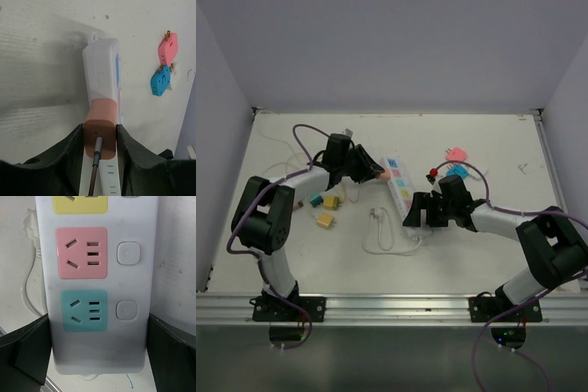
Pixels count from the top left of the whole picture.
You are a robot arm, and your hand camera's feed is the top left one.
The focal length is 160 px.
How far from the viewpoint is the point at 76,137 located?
0.113 m

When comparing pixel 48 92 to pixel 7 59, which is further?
pixel 48 92

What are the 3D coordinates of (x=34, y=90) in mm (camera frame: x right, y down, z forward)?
(-67, -8, 172)

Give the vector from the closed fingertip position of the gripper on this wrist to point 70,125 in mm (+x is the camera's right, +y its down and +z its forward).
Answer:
(-40, 12, 71)

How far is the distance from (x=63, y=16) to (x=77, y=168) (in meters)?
0.152

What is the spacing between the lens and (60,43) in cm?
17.9

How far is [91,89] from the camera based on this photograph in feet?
0.540

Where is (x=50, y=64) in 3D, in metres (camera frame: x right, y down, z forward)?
(-0.052, -0.036, 0.178)

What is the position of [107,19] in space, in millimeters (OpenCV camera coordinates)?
(13, -108, 217)

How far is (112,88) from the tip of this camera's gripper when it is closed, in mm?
39

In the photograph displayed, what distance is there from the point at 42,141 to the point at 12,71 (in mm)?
87

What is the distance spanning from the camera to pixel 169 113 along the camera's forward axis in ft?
1.618

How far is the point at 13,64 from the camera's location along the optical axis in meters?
0.153

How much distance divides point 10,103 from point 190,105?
0.701 meters

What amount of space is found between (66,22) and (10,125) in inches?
4.83

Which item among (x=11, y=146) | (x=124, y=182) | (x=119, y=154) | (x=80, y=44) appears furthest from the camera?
(x=80, y=44)

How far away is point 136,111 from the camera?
337 millimetres

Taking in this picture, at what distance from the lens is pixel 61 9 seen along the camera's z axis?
171 mm

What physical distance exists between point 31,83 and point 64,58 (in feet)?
0.155

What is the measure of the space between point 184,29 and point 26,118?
1.457 feet

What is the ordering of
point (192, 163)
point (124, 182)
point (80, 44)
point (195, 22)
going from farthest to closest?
point (195, 22) → point (80, 44) → point (124, 182) → point (192, 163)

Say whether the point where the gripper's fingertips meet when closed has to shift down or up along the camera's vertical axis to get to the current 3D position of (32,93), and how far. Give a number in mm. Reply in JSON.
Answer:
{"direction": "up", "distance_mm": 31}

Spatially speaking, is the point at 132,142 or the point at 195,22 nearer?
the point at 132,142

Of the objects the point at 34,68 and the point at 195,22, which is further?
the point at 195,22

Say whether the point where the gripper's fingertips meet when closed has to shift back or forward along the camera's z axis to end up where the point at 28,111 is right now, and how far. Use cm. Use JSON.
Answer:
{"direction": "forward", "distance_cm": 2.5}

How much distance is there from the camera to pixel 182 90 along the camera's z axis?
52.9 centimetres

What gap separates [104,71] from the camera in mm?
154
